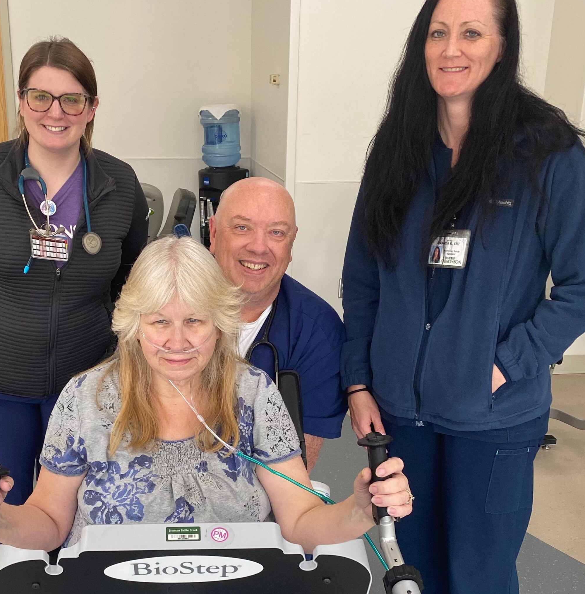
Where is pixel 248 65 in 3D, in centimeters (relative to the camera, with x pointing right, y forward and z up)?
(-37, 561, 191)

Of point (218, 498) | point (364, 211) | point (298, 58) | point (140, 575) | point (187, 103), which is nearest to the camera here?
point (140, 575)

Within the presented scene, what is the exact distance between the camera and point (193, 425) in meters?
1.47

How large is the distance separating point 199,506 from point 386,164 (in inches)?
35.8

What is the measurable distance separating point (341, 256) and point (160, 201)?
1143 mm

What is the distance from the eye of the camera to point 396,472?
113 centimetres

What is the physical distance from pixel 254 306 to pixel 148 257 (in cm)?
52

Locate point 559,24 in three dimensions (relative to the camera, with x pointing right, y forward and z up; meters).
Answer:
(1.52, 3.91, 1.56)

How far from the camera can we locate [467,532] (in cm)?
164

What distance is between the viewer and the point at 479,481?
1.61 m

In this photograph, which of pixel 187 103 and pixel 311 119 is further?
pixel 187 103

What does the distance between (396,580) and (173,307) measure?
0.69 m

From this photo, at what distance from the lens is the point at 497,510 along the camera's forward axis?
1.60m

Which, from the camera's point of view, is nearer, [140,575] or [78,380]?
[140,575]

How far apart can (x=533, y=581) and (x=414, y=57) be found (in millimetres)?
1845

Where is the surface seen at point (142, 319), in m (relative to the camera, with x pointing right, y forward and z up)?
(-0.31, 1.41, -0.05)

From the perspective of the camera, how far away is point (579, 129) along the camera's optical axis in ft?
4.97

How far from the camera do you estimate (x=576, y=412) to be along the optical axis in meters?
3.80

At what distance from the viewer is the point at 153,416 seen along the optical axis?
4.73ft

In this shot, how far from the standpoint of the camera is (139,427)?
142cm

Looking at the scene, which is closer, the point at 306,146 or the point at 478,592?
the point at 478,592

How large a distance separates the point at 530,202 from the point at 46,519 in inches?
48.0

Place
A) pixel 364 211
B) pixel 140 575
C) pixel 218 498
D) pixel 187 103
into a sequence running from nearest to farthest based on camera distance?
1. pixel 140 575
2. pixel 218 498
3. pixel 364 211
4. pixel 187 103
